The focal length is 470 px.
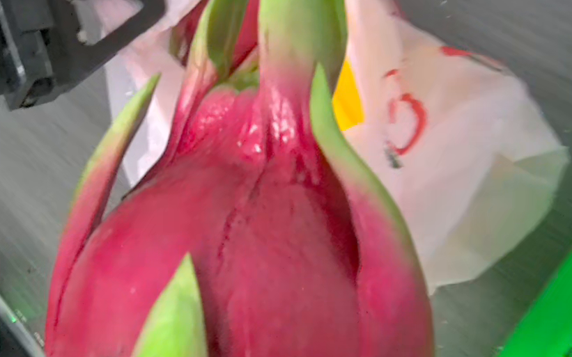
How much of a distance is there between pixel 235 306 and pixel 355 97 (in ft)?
0.585

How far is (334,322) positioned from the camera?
0.073 meters

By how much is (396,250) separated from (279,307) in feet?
0.075

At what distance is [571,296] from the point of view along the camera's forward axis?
244 mm

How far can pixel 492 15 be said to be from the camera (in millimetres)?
385

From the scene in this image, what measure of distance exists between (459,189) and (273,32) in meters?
0.160

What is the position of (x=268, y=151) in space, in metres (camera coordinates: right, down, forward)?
(-0.004, -0.005, 0.087)

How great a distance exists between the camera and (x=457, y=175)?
0.746 ft

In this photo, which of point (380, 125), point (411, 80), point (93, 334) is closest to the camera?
point (93, 334)

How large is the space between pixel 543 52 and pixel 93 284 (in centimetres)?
38.8

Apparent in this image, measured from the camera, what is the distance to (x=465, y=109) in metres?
0.247

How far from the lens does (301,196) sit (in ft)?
0.269

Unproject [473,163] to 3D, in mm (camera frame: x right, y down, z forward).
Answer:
(86, -7, 230)

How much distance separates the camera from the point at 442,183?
0.226 m

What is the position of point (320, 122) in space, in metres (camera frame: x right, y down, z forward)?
(0.006, -0.010, 0.088)

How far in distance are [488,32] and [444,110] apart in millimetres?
171

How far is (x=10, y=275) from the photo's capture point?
391mm

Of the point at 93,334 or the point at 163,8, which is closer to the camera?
the point at 93,334

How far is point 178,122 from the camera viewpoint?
0.100 m

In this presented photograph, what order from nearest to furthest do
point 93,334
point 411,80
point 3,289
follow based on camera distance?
point 93,334, point 411,80, point 3,289

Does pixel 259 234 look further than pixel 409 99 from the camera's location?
No

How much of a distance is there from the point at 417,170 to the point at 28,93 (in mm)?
189

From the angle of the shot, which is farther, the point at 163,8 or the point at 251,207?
the point at 163,8
